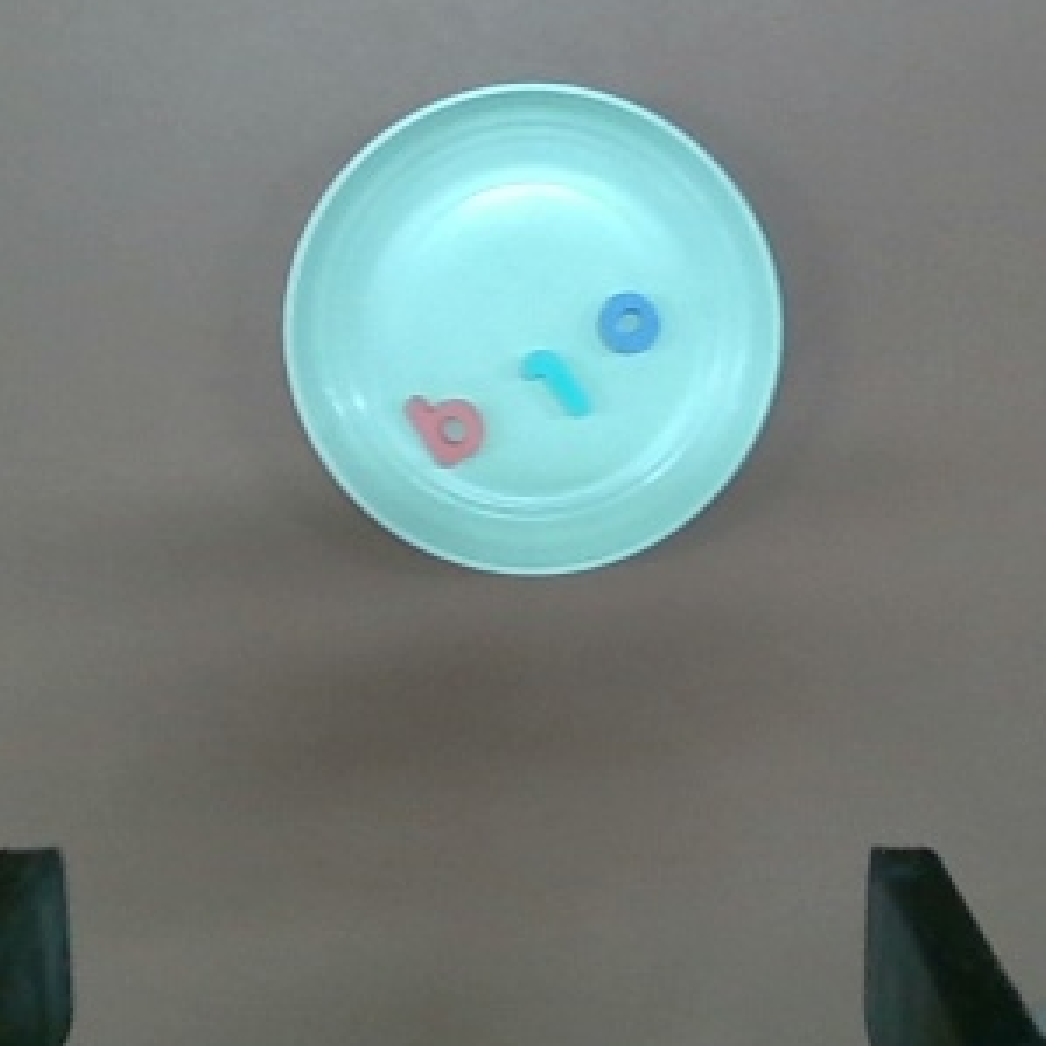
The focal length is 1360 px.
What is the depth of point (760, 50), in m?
0.556
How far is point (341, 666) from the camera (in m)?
0.579
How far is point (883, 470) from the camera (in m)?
0.581
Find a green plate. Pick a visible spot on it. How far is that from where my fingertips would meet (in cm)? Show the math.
Where the fingertips would meet: at (471, 877), depth ≈ 16.4 cm
Green plate: at (533, 281), depth ≈ 55.9 cm
Forward = object depth - fingertip depth = 55.9 - 16.4 = 39.5 cm
Right of the fingertips ≈ 0.1 cm
Down from the fingertips ≈ -9.7 cm
Distance = √(forward² + right² + down²) = √(39.5² + 0.1² + (-9.7)²) = 40.7 cm
